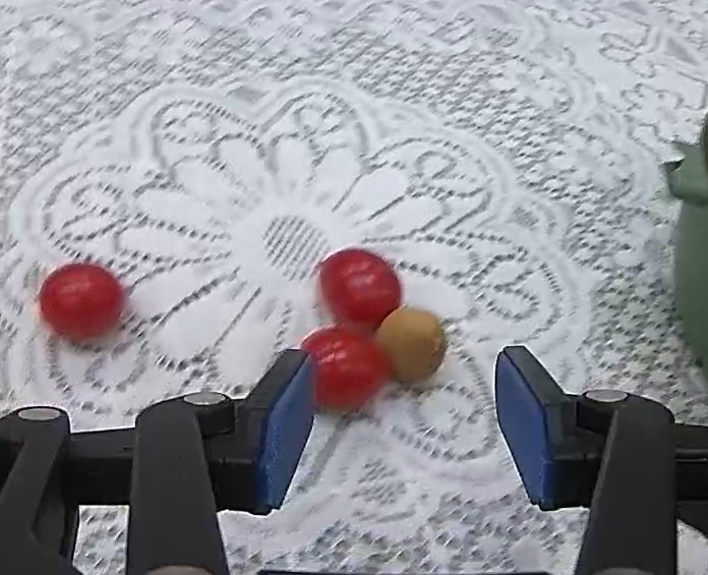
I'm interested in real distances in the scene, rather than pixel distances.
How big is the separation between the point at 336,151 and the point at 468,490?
0.184 m

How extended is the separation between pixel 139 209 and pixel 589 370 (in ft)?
0.667

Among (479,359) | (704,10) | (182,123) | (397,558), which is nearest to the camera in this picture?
(397,558)

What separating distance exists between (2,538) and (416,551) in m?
0.192

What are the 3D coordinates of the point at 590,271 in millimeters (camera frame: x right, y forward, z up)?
(109, 340, 6)

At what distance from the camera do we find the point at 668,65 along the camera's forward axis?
0.499m

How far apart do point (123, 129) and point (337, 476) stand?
0.203 m

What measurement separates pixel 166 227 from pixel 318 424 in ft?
0.364

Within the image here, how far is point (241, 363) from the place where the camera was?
27.9 cm

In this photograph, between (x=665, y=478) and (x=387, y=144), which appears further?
(x=387, y=144)

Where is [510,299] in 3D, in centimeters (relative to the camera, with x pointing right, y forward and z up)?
(6.7, 32.3, -0.6)

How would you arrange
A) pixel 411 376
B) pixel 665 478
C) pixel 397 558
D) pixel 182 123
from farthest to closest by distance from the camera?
pixel 182 123 → pixel 411 376 → pixel 397 558 → pixel 665 478

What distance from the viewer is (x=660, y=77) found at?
481 mm

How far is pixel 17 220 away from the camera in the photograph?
1.000ft

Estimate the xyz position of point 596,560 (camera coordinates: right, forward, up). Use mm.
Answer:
(23, 68, -27)

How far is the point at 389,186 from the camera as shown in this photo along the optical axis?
359 mm

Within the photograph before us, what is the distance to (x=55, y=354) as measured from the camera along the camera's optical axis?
0.873 feet

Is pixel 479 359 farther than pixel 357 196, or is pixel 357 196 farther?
pixel 357 196

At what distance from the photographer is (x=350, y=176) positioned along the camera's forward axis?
359 millimetres

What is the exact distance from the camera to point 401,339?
0.894 feet

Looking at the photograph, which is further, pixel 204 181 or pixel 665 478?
pixel 204 181

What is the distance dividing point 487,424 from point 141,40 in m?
0.289

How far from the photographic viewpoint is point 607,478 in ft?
0.271
